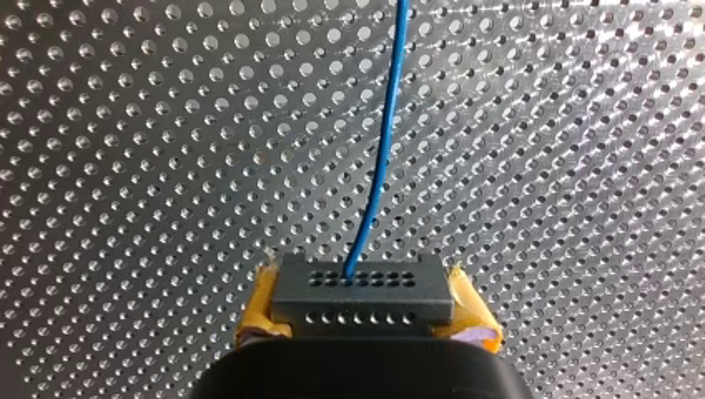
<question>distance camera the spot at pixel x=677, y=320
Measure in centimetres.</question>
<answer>Roughly 45.0 centimetres.</answer>
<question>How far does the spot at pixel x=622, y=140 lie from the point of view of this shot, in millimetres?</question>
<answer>About 370 millimetres from the camera.</answer>
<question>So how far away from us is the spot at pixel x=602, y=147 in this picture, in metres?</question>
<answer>Around 0.374 metres.</answer>
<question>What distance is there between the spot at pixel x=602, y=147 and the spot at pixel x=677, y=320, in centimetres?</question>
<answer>It's about 19.4 centimetres.</answer>
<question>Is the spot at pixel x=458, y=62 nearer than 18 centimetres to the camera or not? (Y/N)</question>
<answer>N</answer>
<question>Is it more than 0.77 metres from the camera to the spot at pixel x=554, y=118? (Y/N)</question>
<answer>N</answer>
